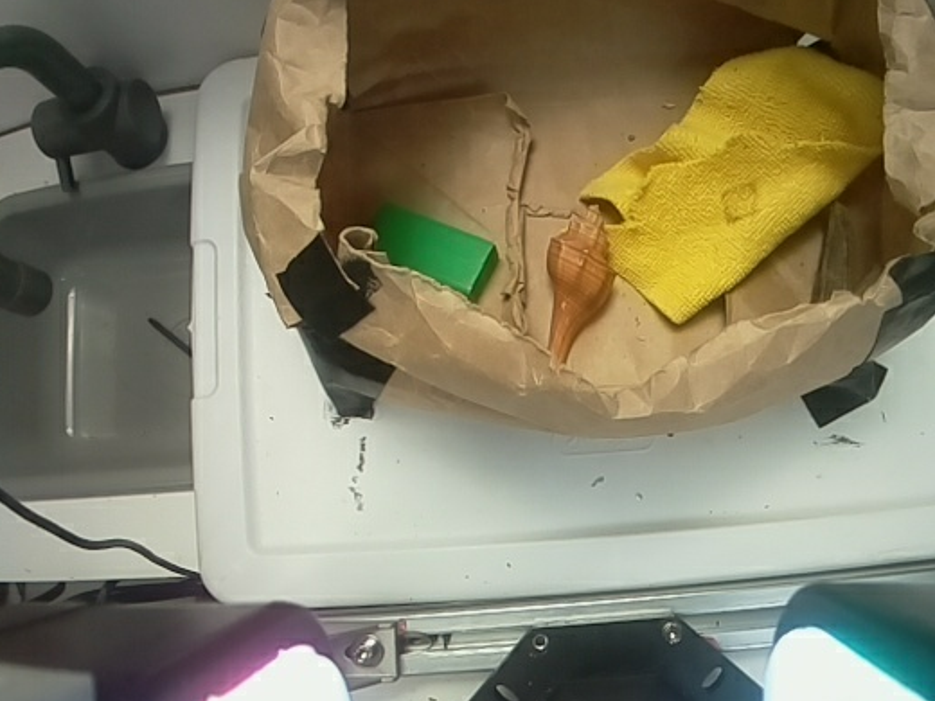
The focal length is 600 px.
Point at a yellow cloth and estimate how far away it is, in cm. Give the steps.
Location: (743, 180)
Edge pixels: (687, 109), (796, 231)
Apparent size = sqrt((796 - 687)^2 + (231 - 109)^2) = 164 px
Real size: about 8.1 cm
Depth = focal length * real size / apparent size = 600 * 8.1 / 164 = 29.6 cm
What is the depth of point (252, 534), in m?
0.301
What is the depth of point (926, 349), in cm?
30.0
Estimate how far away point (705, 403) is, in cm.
18.1
